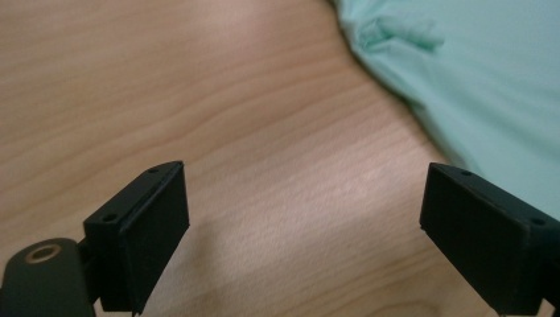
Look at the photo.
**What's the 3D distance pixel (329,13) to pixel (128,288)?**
approximately 18.6 cm

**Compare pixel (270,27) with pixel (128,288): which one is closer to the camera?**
pixel (128,288)

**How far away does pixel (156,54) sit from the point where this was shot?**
approximately 16.5 cm

